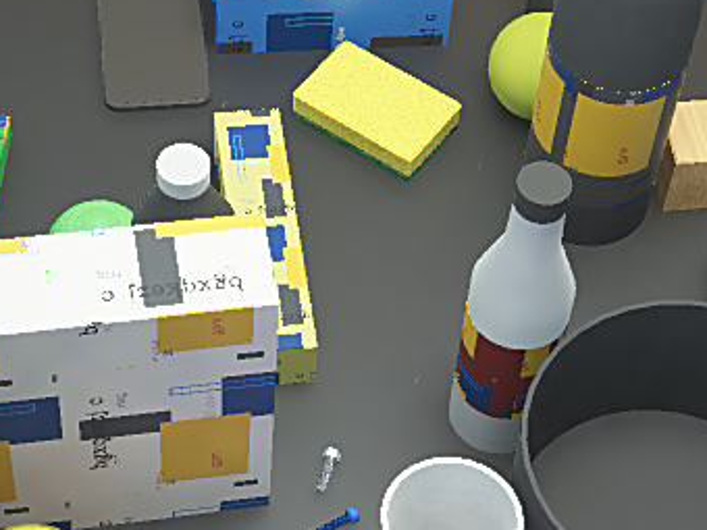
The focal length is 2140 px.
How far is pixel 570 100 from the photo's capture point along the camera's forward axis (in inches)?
51.96

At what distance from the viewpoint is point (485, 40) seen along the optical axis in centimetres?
152.5

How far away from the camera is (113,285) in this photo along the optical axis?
111.9cm

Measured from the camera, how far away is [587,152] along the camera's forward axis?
4.417 ft

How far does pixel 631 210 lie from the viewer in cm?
140.3

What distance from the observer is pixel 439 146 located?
1.46m

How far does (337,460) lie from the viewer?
4.281 feet

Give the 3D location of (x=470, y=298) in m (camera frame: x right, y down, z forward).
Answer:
(0.068, 0.019, 1.231)

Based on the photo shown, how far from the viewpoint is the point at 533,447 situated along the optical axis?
1297 millimetres

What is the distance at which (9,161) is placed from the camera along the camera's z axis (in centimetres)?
143.6
